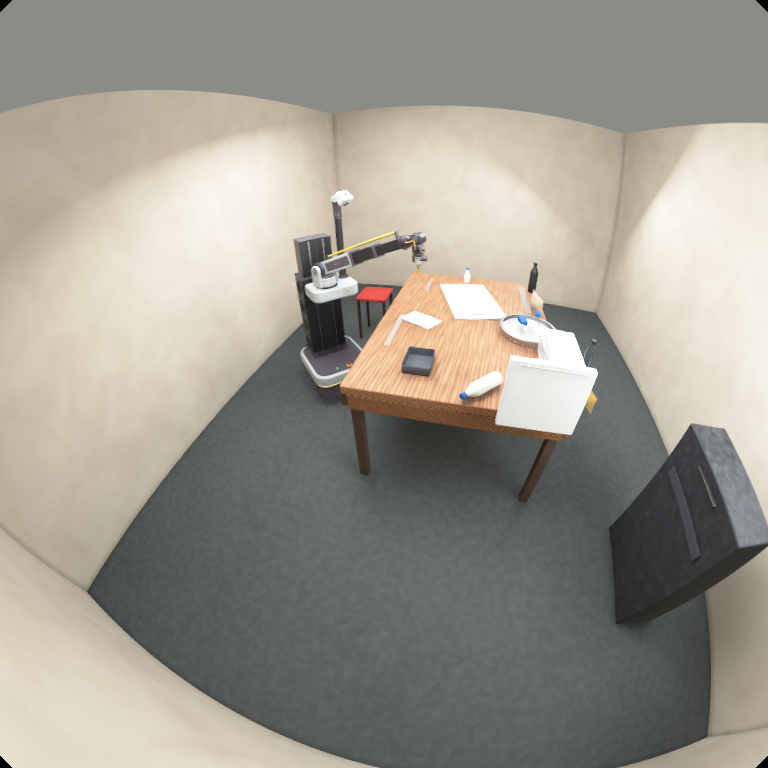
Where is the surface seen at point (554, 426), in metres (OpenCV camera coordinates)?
(0.692, 0.172, 1.176)

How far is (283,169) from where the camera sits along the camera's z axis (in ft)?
8.686

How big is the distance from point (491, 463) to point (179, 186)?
2839 mm

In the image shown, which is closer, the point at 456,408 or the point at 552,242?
the point at 456,408

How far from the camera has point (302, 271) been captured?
7.324ft

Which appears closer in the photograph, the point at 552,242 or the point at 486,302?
the point at 486,302

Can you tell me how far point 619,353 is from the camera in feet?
9.813

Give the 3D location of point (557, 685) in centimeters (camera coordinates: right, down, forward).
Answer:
(80.3, 139.6, 86.3)

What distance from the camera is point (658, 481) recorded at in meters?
1.113

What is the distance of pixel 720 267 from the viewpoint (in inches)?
49.11

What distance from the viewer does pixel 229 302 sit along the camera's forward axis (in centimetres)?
241.9

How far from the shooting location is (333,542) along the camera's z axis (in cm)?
160.7

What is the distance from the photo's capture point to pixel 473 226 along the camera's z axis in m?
3.703

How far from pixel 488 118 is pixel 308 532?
14.666ft

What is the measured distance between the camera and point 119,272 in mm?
1365

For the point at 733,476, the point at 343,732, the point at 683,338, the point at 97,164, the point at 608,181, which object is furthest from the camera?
the point at 608,181

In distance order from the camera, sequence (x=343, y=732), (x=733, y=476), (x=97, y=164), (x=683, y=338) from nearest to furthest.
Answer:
(x=733, y=476) → (x=343, y=732) → (x=97, y=164) → (x=683, y=338)

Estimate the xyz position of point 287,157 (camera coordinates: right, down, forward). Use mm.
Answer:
(-992, -2329, 2644)

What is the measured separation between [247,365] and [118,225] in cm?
174.0

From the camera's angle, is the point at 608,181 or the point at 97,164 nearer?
the point at 97,164

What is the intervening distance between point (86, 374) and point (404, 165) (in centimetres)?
397.9

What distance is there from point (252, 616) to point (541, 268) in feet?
15.132

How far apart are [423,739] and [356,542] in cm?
111.5
